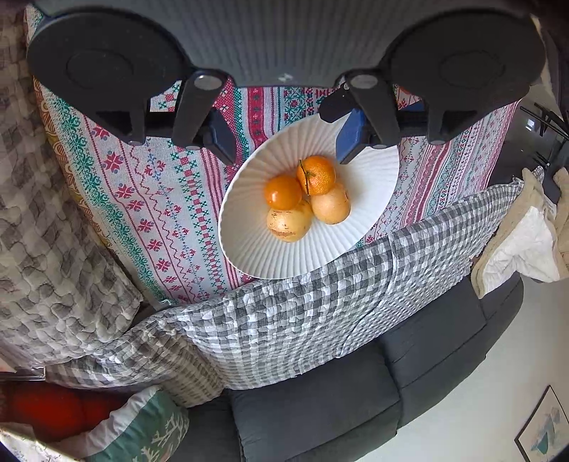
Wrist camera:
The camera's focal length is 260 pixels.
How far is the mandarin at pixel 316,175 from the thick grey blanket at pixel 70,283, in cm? 25.4
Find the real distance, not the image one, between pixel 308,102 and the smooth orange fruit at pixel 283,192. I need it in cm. 8.8
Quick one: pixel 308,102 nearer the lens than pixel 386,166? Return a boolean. True
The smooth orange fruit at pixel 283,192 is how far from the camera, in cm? 23.6
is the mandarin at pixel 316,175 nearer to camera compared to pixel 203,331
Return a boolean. True
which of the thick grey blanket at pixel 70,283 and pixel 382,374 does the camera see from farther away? pixel 382,374
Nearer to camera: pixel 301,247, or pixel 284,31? pixel 284,31
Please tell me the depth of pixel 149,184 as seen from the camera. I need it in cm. 19.4
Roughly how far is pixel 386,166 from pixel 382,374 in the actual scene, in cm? 82.1
